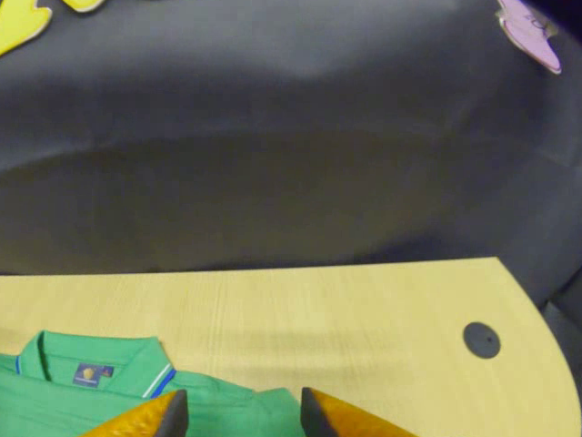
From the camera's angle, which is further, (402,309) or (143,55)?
(402,309)

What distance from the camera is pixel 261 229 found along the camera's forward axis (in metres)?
0.31

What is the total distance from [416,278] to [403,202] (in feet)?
0.37

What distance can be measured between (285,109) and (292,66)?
0.152ft

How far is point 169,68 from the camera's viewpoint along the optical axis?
199 mm

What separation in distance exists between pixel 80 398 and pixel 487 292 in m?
0.49

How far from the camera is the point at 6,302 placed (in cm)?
23.3

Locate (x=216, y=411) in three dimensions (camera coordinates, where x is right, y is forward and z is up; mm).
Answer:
(-52, 173, -168)

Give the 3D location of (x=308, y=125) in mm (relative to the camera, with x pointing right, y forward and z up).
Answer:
(18, 249, 95)

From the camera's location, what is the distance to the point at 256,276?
1.101 ft

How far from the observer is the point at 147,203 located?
268 millimetres

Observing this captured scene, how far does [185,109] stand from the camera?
222 mm

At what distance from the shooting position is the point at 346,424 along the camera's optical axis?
0.09 m

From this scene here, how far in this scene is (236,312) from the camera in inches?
11.02

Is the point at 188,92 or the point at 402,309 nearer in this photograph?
the point at 188,92

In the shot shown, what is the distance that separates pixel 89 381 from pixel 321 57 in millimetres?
383

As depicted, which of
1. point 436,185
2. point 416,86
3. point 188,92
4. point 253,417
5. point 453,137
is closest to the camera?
point 253,417

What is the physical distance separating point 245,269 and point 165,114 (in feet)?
0.73

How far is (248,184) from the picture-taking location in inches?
10.88

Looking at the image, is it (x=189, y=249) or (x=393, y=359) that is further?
(x=189, y=249)

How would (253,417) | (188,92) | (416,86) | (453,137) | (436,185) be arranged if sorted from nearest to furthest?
(253,417)
(188,92)
(416,86)
(453,137)
(436,185)

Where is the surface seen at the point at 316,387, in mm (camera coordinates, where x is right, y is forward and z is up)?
(27, 207, -157)

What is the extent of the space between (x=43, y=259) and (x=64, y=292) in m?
0.06
